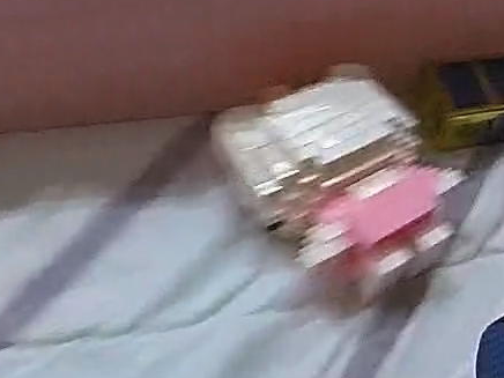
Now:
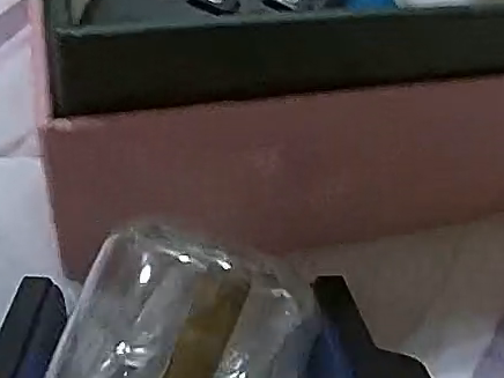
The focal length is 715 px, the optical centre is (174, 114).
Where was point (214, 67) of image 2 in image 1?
out of view
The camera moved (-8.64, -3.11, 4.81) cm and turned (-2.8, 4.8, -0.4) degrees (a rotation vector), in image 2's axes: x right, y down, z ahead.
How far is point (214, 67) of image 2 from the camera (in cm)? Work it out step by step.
Same point in image 1: out of view, so can't triangulate
Depth ≈ 8.9 cm
